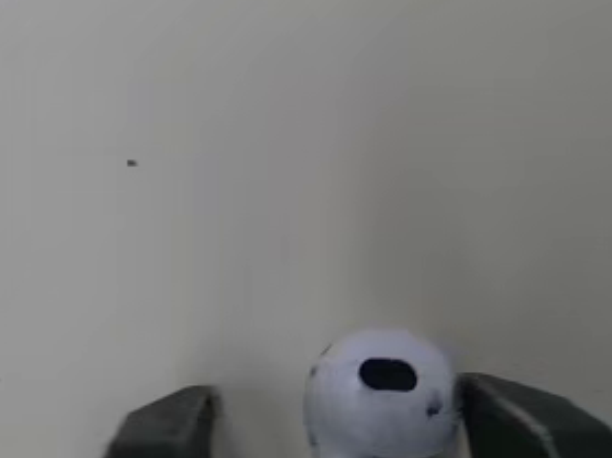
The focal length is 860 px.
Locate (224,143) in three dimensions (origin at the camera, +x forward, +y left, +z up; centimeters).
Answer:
(10.0, 0.9, 0.9)

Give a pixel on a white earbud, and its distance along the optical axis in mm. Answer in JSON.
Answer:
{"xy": [384, 413], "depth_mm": 93}

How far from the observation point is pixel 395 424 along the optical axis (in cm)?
9.3

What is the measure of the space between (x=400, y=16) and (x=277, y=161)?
0.021 m

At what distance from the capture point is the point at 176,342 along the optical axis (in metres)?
0.099

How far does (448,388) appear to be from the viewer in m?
0.095

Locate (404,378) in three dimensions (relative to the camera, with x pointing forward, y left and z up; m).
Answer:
(0.095, -0.011, -0.017)

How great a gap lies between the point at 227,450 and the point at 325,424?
0.041 feet

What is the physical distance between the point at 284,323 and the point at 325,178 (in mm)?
17

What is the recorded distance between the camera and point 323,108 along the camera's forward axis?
100mm

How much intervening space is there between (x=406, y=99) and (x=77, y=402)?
2.04 inches

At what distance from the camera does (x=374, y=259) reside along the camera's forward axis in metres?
0.099

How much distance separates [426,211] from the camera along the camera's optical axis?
3.91 inches

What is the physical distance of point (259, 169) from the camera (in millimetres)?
100

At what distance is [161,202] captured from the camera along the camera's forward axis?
100 mm
